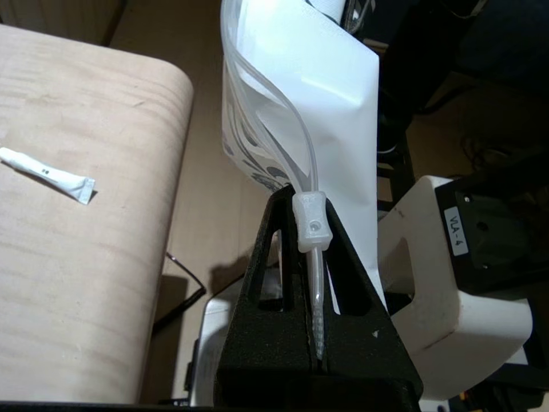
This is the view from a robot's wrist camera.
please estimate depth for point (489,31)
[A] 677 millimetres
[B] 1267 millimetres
[B]
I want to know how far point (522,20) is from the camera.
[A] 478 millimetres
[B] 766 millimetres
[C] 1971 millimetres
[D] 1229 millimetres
[D]
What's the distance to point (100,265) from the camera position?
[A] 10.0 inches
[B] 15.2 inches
[A]
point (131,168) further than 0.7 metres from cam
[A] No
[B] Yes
[A]
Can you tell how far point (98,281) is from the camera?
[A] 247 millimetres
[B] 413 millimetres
[A]
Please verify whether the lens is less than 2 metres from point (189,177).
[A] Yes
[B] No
[A]
